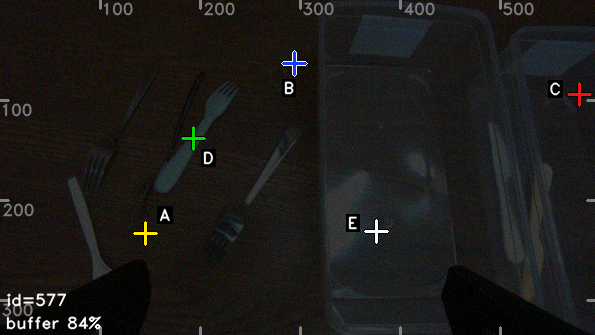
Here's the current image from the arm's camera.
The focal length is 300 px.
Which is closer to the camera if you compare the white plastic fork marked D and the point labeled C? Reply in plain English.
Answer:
The white plastic fork marked D, by the look of it.
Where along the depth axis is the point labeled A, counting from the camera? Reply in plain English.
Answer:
13.0 inches, roughly.
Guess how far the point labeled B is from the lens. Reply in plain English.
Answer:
The camera is 15.8 inches from the point labeled B.
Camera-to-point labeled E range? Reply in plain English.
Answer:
Approximately 13.9 inches.
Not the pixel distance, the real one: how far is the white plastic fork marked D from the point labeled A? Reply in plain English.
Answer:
I get 4.7 inches.
